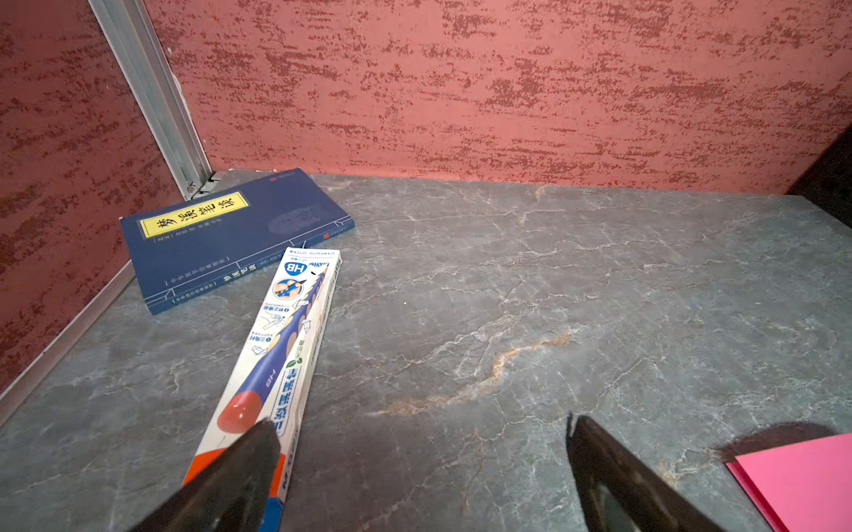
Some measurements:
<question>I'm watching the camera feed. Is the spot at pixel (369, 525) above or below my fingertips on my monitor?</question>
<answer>In the image, the spot at pixel (369, 525) is below the fingertips.</answer>
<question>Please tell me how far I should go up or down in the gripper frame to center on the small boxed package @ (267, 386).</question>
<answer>Move the gripper 2.4 in down.</answer>
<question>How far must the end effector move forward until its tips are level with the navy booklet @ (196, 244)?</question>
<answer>Roughly 7.6 in.</answer>
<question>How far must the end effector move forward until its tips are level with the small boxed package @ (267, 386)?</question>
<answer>Roughly 2.8 in.</answer>
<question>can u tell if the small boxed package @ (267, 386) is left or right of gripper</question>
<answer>I'm going with left.</answer>
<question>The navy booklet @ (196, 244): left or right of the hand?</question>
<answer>left</answer>
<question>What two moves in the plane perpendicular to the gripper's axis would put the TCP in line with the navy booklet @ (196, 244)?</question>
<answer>Shift 8.3 in left and 0.9 in down.</answer>
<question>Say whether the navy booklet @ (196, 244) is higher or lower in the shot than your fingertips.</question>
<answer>The navy booklet @ (196, 244) is higher in the shot.</answer>
